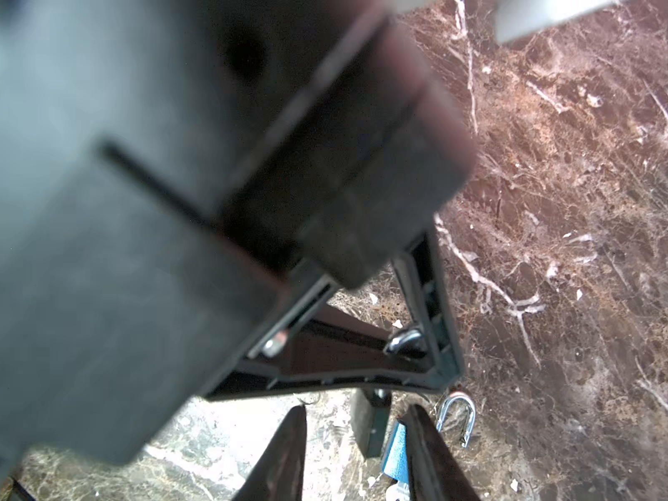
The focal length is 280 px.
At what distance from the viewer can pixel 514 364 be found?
0.726 feet

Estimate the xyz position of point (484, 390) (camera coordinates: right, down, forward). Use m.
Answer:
(0.124, 0.107, 0.218)

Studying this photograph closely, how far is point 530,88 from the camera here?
0.259m

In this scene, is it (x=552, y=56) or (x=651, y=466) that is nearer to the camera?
(x=651, y=466)

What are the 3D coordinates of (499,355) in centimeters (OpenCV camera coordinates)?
(13.9, 8.2, 22.2)

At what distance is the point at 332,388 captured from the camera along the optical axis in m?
0.074

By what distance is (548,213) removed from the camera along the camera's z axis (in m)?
0.241

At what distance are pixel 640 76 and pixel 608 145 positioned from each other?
0.083 m

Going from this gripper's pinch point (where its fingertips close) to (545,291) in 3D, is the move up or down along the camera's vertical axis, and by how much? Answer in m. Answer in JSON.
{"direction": "up", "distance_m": 0.020}

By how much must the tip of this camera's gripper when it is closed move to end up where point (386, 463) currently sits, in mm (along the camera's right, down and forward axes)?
(33, 91, 104)

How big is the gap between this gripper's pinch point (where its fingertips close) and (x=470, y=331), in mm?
172

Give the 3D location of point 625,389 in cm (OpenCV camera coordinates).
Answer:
(25.1, 11.2, 21.9)

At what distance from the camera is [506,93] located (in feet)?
0.845

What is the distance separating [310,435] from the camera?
21.1 cm

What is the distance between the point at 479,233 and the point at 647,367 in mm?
184

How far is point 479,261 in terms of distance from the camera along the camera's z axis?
234 mm

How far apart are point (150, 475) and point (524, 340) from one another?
305 mm

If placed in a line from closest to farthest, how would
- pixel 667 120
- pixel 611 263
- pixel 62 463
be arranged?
pixel 62 463, pixel 611 263, pixel 667 120

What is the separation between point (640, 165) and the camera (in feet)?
0.820

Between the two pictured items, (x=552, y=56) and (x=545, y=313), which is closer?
(x=545, y=313)

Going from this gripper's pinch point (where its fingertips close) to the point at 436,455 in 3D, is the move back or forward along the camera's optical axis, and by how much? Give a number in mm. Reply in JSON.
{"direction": "back", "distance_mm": 28}

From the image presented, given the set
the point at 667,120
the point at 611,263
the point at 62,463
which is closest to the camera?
the point at 62,463

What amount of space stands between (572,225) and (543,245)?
3.4cm

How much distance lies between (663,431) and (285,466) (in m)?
0.343

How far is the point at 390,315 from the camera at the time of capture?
226 mm

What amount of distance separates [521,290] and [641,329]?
11.5cm
